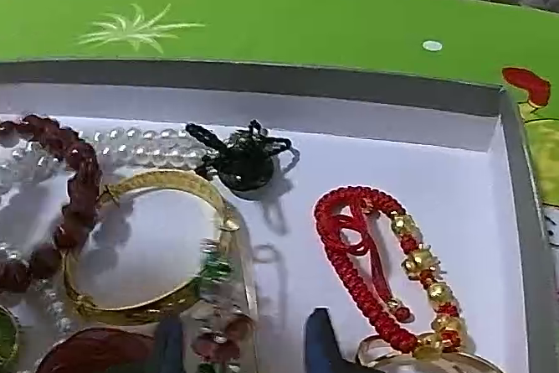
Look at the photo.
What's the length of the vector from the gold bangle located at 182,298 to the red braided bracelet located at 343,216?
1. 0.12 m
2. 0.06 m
2. 0.06 m
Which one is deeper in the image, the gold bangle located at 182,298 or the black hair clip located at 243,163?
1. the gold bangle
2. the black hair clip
2. the black hair clip
